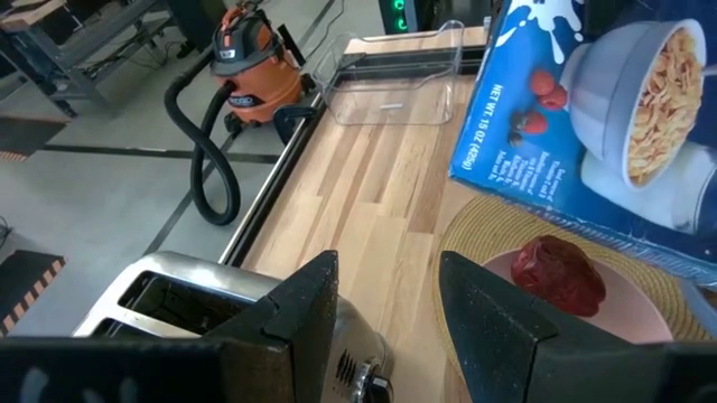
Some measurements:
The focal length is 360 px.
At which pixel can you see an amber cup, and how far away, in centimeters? No amber cup in view, so I can't say.
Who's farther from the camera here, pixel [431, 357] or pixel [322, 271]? It's pixel [431, 357].
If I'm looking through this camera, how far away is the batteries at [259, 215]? I'd need a view that shows the batteries, and this one doesn't.
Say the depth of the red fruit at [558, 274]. 34.9 centimeters, roughly.
